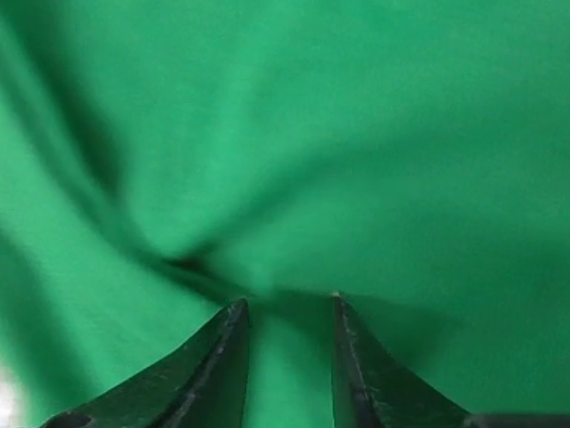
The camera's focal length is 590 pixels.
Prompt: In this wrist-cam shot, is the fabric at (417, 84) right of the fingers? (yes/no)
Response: Yes

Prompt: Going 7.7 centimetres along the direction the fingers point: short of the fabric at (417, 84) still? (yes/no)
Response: No

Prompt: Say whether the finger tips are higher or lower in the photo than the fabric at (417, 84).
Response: Lower

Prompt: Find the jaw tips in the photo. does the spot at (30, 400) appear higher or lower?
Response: Lower

